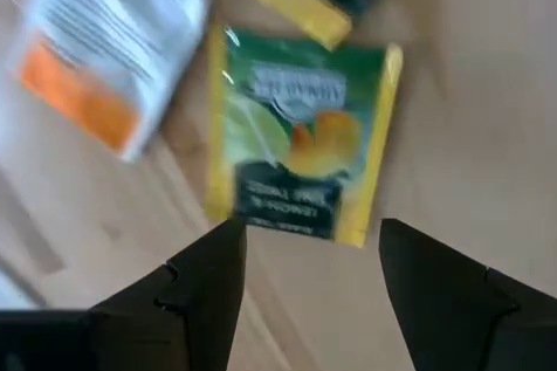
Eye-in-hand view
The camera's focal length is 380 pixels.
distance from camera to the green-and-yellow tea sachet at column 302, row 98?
approx. 13.2 centimetres

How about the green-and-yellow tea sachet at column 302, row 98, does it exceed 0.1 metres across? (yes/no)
no

